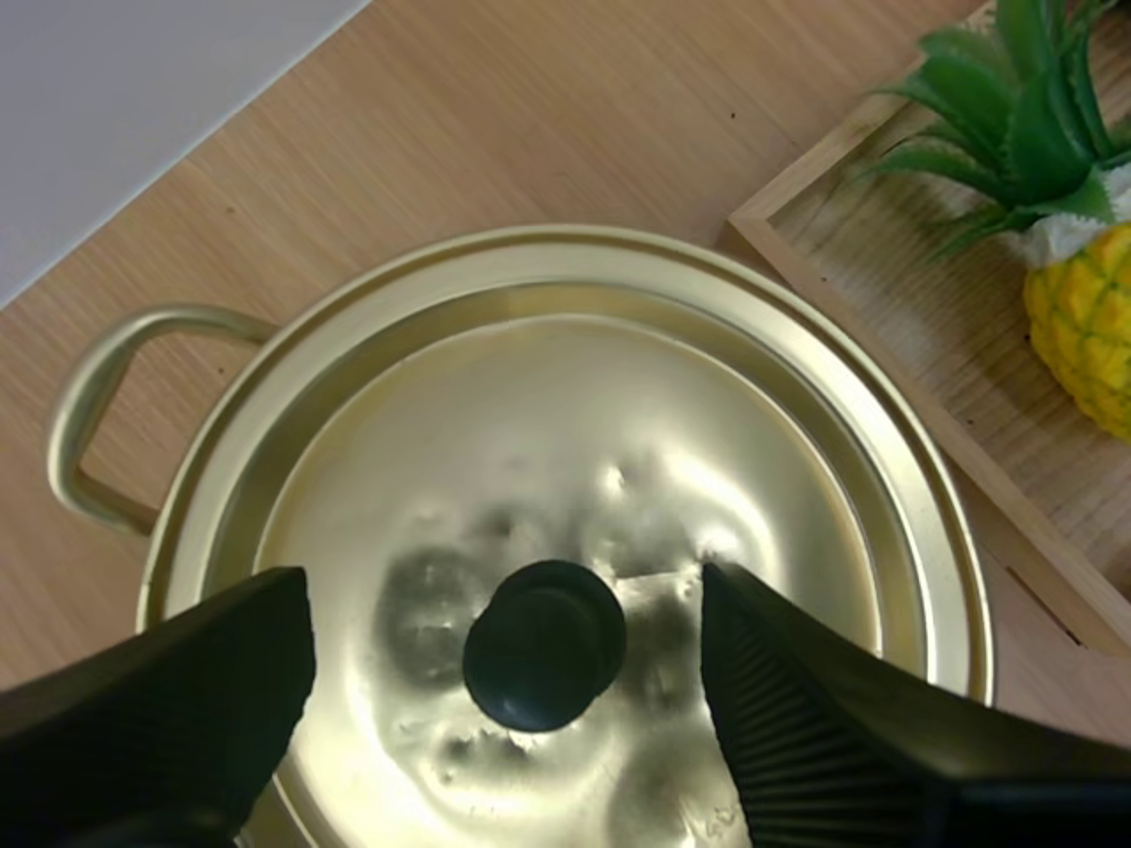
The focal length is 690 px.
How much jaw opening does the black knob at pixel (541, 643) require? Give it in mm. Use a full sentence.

Width-wise, the black knob at pixel (541, 643) comes in at 23 millimetres.

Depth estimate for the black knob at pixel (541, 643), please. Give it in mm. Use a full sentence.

The black knob at pixel (541, 643) appears at a camera distance of 112 millimetres.

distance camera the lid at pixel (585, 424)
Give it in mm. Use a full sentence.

Relative to the camera, the lid at pixel (585, 424) sits at a depth of 147 millimetres.

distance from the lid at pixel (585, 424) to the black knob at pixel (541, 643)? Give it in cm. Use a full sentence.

The actual distance between the lid at pixel (585, 424) and the black knob at pixel (541, 643) is close to 5.0 centimetres.

